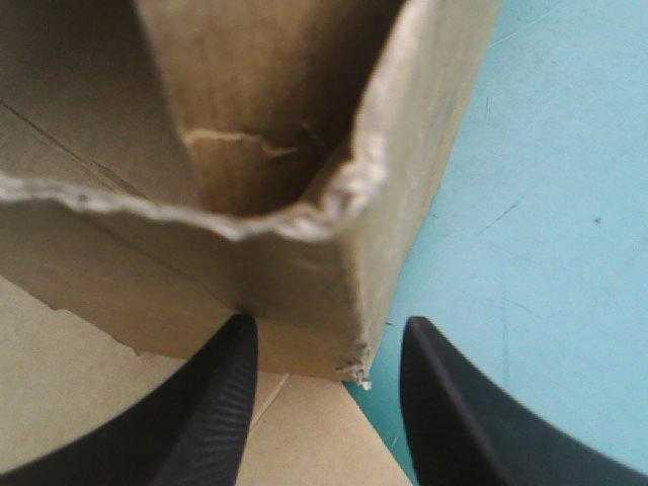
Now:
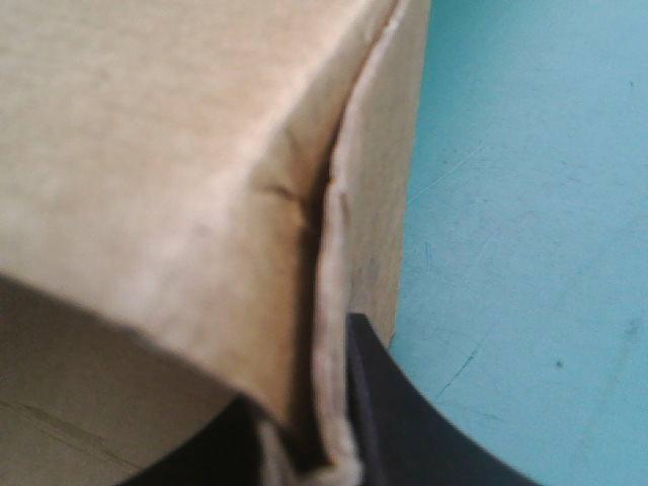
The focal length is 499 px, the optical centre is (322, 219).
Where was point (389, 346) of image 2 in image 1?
[437, 187]
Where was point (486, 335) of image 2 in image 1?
[532, 188]
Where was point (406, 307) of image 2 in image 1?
[458, 154]
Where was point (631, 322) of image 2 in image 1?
out of view
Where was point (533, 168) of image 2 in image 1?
[607, 36]
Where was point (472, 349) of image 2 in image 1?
[516, 199]
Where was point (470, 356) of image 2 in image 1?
[513, 205]
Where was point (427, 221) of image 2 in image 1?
[492, 75]
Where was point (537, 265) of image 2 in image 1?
[594, 130]
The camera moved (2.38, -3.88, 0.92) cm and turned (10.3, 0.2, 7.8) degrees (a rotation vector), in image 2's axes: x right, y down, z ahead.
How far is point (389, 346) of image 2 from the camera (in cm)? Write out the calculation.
Match in image 1: (437, 187)
Lens distortion: small
Without the rotation = (437, 187) rotated by (-10.3, -0.2, -7.8) degrees = (436, 261)
Disparity in y = 261 - 346 = -85 px
Pixels from centre = 261 - 219 = 42 px
Depth = (focal length * move down - pixels from centre * move ahead) / disparity = (499 * (-3.88) - 42 * 0.92) / (-85) = (-1936.12 - 38.64) / (-85) = -1974.76 / (-85) = 23.2 cm
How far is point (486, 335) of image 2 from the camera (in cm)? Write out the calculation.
Match in image 1: (532, 188)
Lens distortion: small
Without the rotation = (532, 188) rotated by (-10.3, -0.2, -7.8) degrees = (530, 250)
Disparity in y = 250 - 335 = -85 px
Pixels from centre = 250 - 219 = 31 px
Depth = (focal length * move down - pixels from centre * move ahead) / disparity = (499 * (-3.88) - 31 * 0.92) / (-85) = (-1936.12 - 28.52) / (-85) = -1964.64 / (-85) = 23.1 cm
